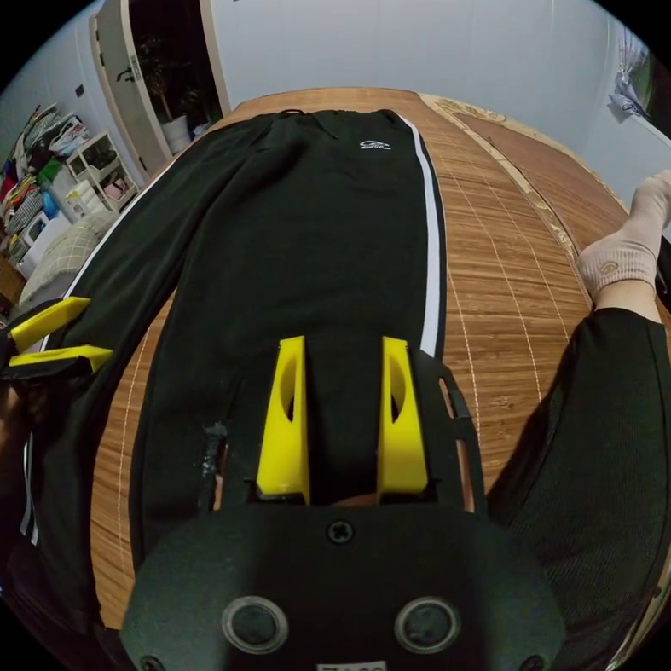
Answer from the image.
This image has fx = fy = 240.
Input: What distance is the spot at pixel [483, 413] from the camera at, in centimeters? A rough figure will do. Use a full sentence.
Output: The spot at pixel [483, 413] lies at roughly 21 centimeters from the camera.
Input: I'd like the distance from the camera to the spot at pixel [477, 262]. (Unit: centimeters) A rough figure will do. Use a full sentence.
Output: From the viewpoint of this photo, the spot at pixel [477, 262] is 30 centimeters away.
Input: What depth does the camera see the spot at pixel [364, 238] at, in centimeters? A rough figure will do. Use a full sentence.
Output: Looking through the camera, the spot at pixel [364, 238] is about 31 centimeters away.
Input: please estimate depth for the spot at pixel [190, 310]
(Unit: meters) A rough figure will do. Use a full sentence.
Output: The spot at pixel [190, 310] has a depth from the camera of 0.26 meters.
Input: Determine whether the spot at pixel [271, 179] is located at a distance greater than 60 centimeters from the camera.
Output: no
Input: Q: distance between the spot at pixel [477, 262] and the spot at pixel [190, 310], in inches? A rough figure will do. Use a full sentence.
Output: The spot at pixel [477, 262] and the spot at pixel [190, 310] sit about 15 inches from each other.
